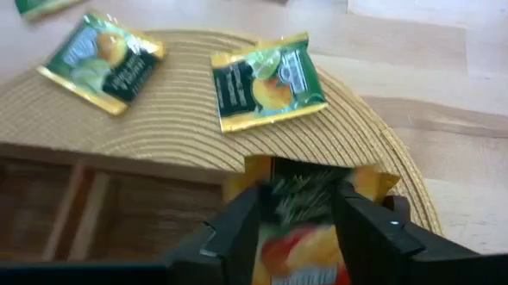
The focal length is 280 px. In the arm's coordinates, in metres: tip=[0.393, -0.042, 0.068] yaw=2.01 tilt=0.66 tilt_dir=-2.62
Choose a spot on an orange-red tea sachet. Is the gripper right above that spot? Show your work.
Orange-red tea sachet: at (297, 257)
Spot straight below the gripper: (300, 204)
Offset right in the picture ≈ -0.002 m
Offset up in the picture ≈ -0.023 m
Picture right, in the arm's axes = (cos(yaw), sin(yaw)) = (cos(2.01), sin(2.01)) = (-0.425, 0.905)
Picture up, in the arm's axes = (-sin(yaw), cos(yaw)) = (-0.905, -0.425)
Move = offset right · picture right + offset up · picture up = -0.002 · (-0.425, 0.905) + (-0.023) · (-0.905, -0.425) = (0.022, 0.008) m
Goal = tip + move = (0.393, -0.042) + (0.022, 0.008) = (0.415, -0.034) m
Length of the move = √(0.022² + 0.008²) = 0.023 m
Lined up (within 0.02 m)? 0.023 ≥ 0.02, so no
